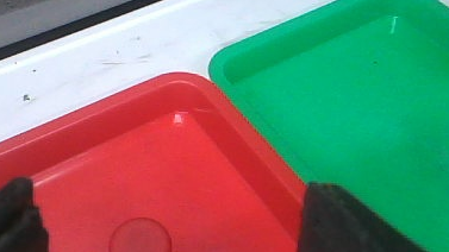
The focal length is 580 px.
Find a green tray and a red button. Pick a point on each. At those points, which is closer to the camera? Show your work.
Green tray: pixel (378, 90), depth ≈ 55.0 cm
Red button: pixel (139, 244), depth ≈ 35.4 cm
Depths: 35.4 < 55.0
Closer to the camera: red button
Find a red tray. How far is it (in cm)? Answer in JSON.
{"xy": [161, 150], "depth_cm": 49.9}
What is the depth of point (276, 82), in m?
0.556
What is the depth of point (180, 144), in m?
0.503
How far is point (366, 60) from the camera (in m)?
0.579
